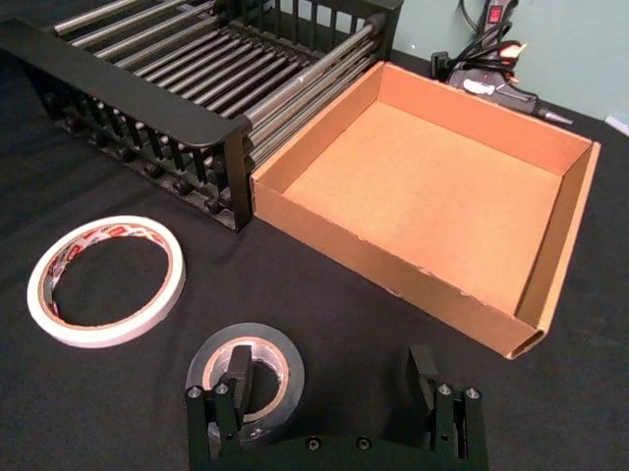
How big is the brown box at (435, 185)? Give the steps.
Real span ≈ 20.1 cm
Opposite edges: (315, 118), (568, 259)
Apparent span = √((568 − 315)² + (259 − 118)²) = 290 px
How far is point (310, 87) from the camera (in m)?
0.290
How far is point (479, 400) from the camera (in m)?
0.152
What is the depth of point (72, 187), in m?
0.301
